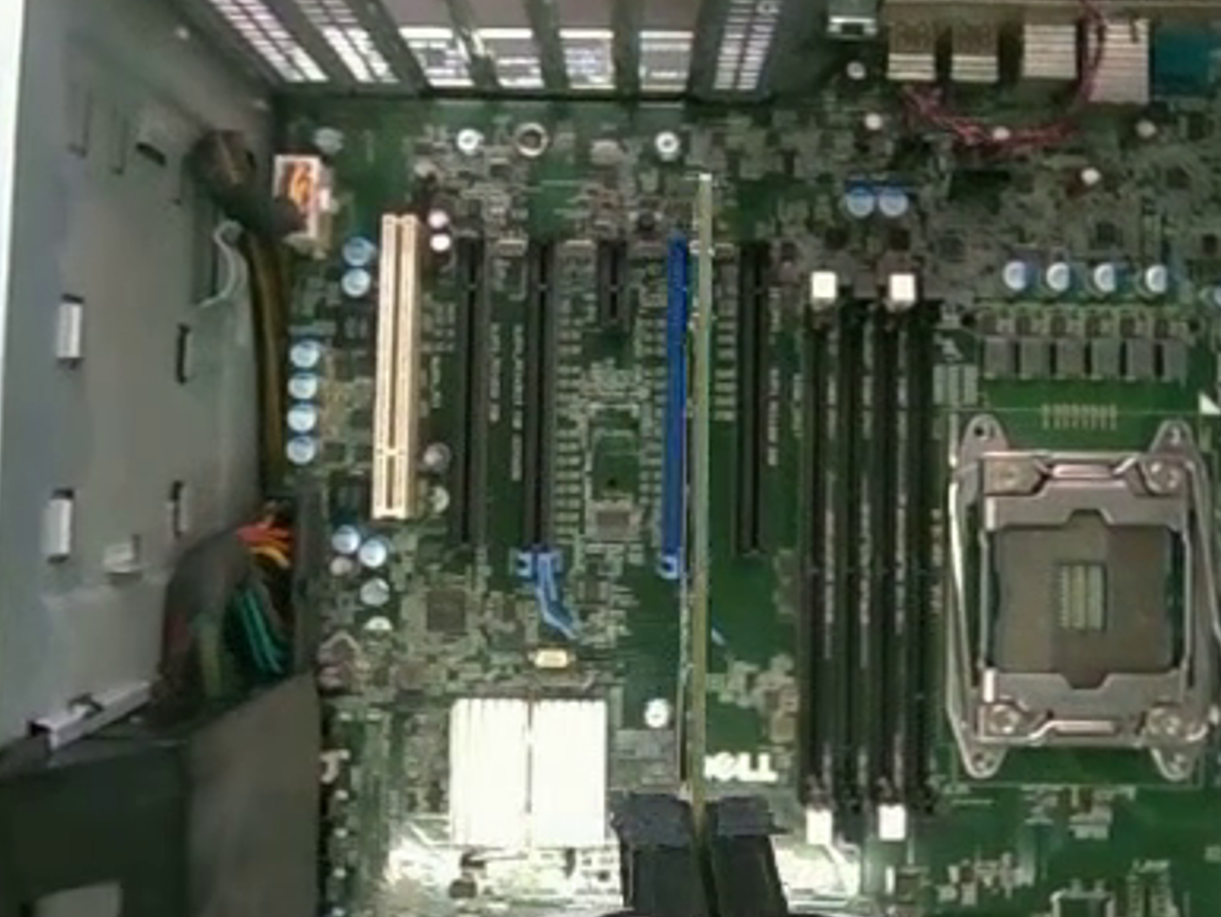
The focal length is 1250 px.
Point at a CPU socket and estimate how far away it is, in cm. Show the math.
Pixel: (1089, 640)
Endpoints: (1086, 743), (1091, 452)
Size in the image = √((1091 − 1086)² + (743 − 452)²) = 291 px
True size ≈ 8.2 cm
Distance = focal length × true size ÷ size in the image = 1250 × 8.2 ÷ 291 = 35.2 cm
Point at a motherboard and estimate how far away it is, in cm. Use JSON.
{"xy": [871, 453], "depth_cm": 36.0}
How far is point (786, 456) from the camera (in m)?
0.362
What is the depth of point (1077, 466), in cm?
35.8
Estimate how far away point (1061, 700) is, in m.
0.351
